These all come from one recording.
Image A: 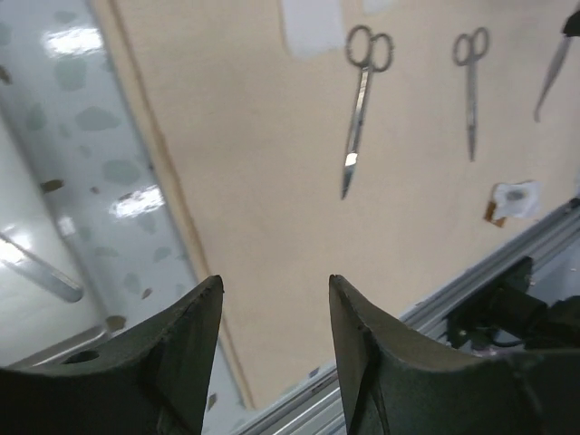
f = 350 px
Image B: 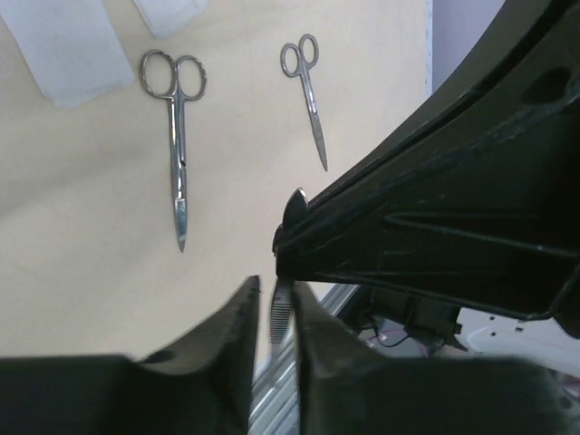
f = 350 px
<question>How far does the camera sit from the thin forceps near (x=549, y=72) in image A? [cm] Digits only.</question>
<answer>43.2</answer>
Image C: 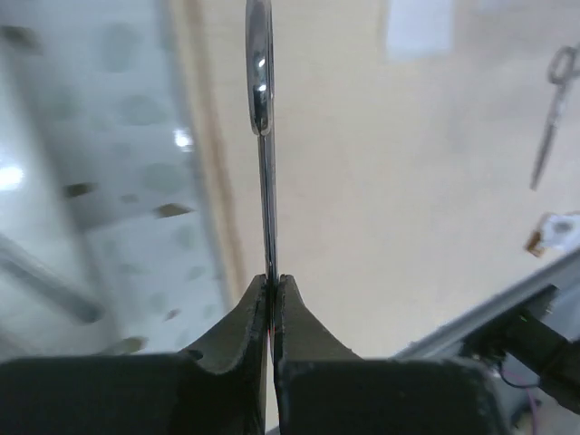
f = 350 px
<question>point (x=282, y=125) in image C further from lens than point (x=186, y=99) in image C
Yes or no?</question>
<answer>Yes.</answer>
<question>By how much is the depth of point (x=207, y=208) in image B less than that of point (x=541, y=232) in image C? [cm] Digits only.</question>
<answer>14.5</answer>
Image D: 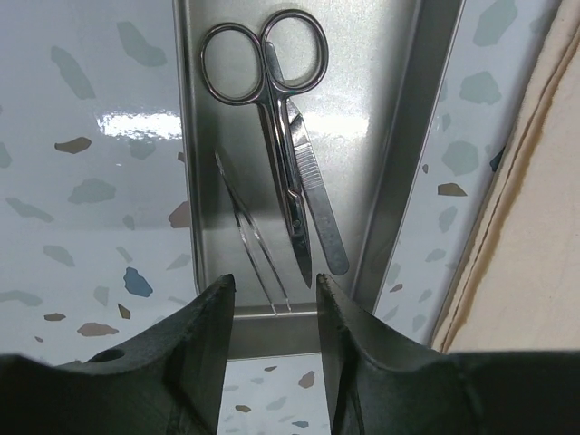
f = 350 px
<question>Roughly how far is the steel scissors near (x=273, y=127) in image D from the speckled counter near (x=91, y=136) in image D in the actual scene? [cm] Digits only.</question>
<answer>7.3</answer>
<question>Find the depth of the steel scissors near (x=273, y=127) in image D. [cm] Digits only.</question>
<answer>15.0</answer>
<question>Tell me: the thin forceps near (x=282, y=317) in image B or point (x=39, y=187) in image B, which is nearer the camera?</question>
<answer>thin forceps near (x=282, y=317) in image B</answer>
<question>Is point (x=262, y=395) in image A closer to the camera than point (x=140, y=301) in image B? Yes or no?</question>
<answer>No.</answer>
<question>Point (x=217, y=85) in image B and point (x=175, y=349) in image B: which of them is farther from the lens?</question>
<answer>point (x=217, y=85) in image B</answer>
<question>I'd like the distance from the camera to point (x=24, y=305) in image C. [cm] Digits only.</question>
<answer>16.5</answer>
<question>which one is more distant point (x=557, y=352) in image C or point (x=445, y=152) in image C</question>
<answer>point (x=557, y=352) in image C</answer>
